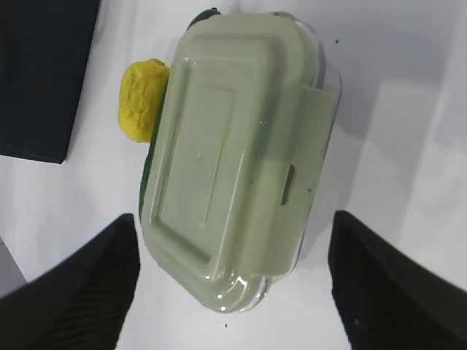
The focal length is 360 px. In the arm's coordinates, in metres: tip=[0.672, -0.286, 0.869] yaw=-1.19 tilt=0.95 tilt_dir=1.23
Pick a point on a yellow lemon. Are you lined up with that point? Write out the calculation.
Yellow lemon: pixel (144, 79)
Where the gripper would land if it went straight down: (357, 228)
Error right in the picture ≈ -0.150 m
Error up in the picture ≈ 0.112 m
Picture right, in the arm's axes = (cos(yaw), sin(yaw)) = (cos(-1.19), sin(-1.19)) = (0.372, -0.928)
Picture up, in the arm's axes = (-sin(yaw), cos(yaw)) = (0.928, 0.372)
Move = error right * picture right + error up * picture up = -0.150 * (0.372, -0.928) + 0.112 * (0.928, 0.372) = (0.048, 0.181) m
Goal = tip + move = (0.672, -0.286) + (0.048, 0.181) = (0.720, -0.105) m
Distance to move = sqrt(0.048^2 + 0.181^2) = 0.187 m
Lined up (within 0.02 m)? 0.187 >= 0.02, so no
